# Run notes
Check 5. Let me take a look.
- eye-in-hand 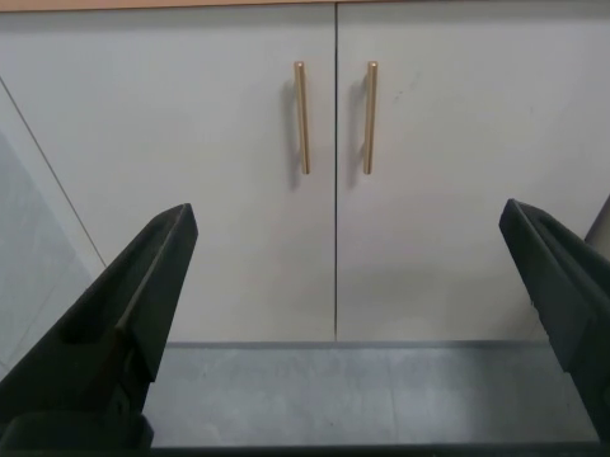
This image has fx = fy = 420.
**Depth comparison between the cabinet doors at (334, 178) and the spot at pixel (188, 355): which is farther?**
the spot at pixel (188, 355)

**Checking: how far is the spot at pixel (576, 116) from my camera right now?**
49.6 cm

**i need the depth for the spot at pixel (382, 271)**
70.3 cm

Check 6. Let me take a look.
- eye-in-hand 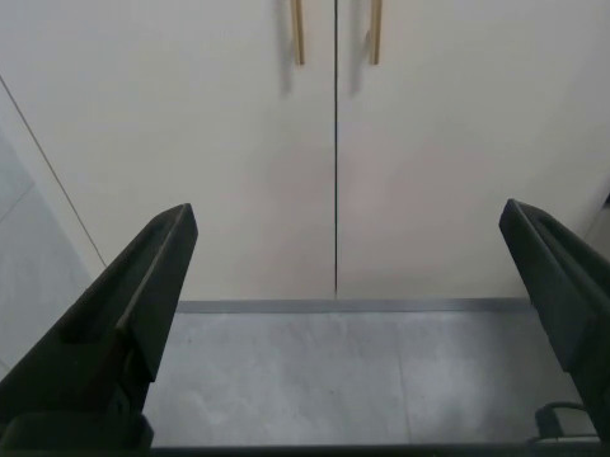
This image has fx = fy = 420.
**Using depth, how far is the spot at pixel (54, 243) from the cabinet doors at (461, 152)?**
60.4 cm

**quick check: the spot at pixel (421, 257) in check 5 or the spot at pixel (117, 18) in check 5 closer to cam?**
the spot at pixel (117, 18) in check 5

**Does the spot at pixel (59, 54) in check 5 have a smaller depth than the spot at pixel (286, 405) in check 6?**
yes

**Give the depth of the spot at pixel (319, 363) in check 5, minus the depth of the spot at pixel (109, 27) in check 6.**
48.3 cm

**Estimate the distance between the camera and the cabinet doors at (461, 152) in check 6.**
53.9 cm

